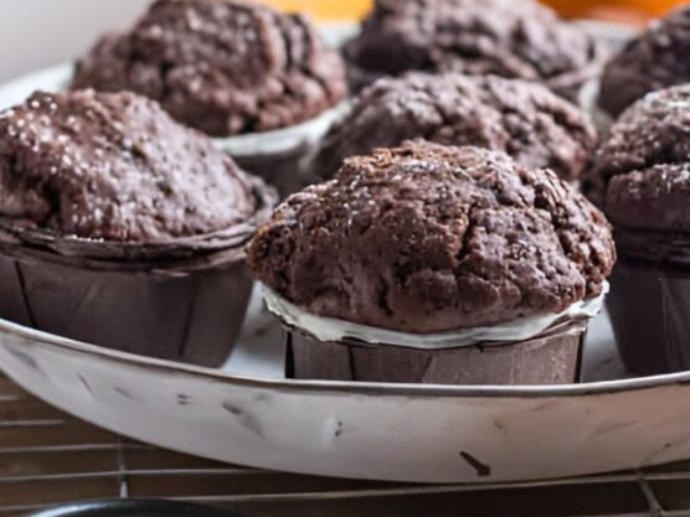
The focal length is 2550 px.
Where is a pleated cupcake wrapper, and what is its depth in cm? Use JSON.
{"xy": [438, 349], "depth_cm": 52.9}
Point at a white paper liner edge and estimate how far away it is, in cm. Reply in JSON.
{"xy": [434, 337], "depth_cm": 52.9}
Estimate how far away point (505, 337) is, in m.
0.532
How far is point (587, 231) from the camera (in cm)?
55.7
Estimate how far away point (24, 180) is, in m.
0.580
